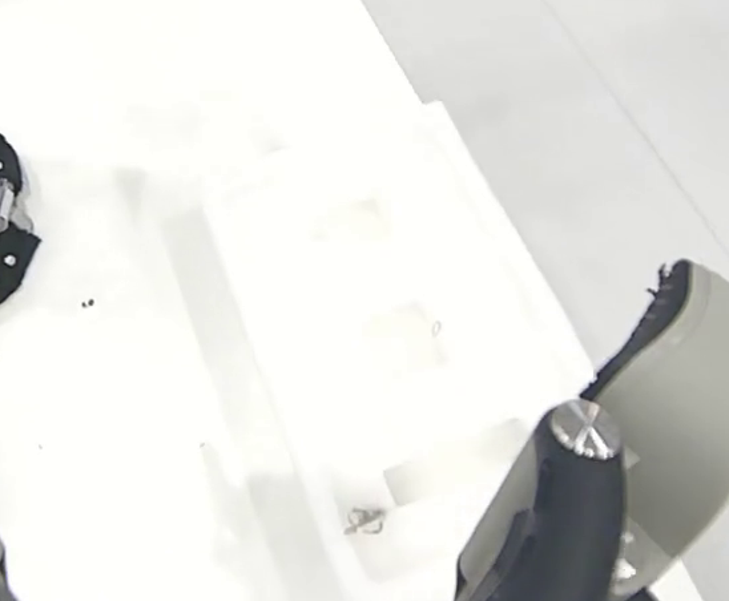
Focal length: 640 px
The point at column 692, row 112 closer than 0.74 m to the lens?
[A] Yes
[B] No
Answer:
[B]
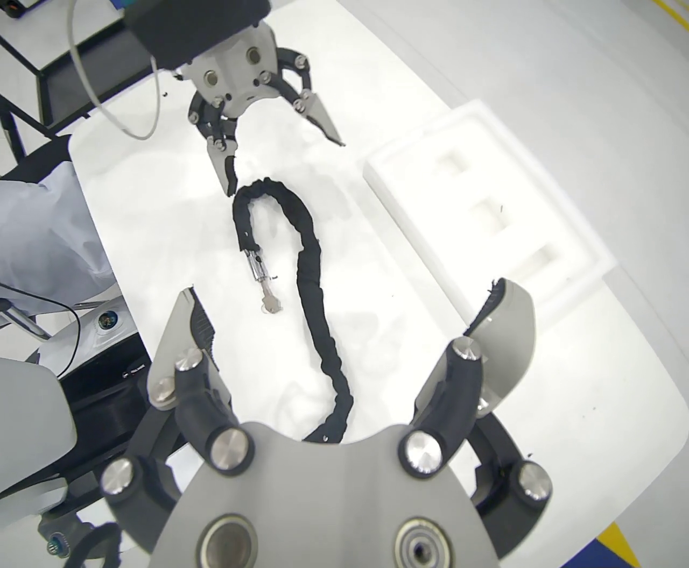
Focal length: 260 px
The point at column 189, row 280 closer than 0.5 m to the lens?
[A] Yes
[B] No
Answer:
[A]
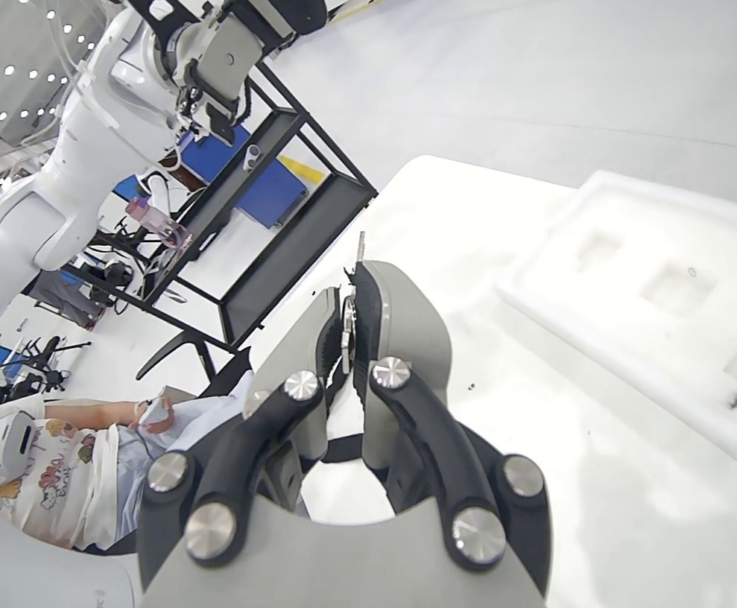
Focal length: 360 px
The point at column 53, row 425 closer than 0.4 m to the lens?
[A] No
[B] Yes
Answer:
[A]
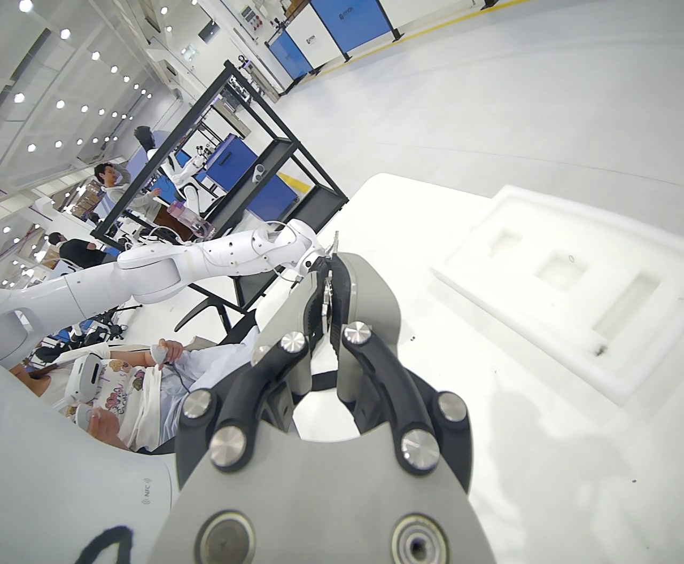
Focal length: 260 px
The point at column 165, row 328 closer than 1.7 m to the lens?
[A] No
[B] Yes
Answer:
[A]
